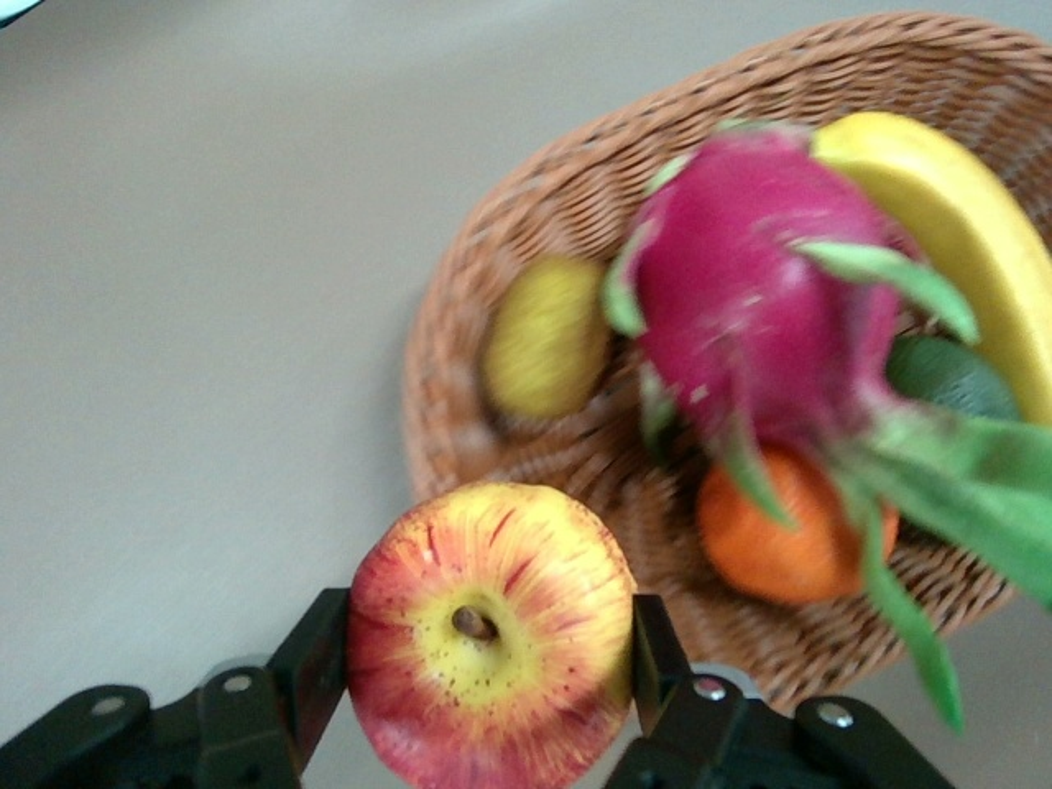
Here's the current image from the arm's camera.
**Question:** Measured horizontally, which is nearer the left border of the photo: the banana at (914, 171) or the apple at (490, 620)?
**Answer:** The apple

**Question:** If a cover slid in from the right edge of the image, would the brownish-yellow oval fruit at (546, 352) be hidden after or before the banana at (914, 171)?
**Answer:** After

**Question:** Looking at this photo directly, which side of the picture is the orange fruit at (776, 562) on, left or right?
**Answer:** Right

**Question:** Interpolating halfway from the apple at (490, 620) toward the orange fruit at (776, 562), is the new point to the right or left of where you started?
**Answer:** Right

